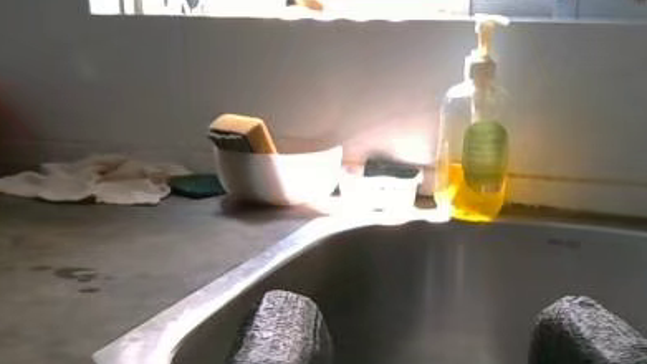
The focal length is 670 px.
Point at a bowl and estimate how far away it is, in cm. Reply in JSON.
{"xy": [275, 179], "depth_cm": 66.1}
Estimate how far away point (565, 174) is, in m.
0.69
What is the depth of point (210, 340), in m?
0.40
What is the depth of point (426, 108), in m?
0.72
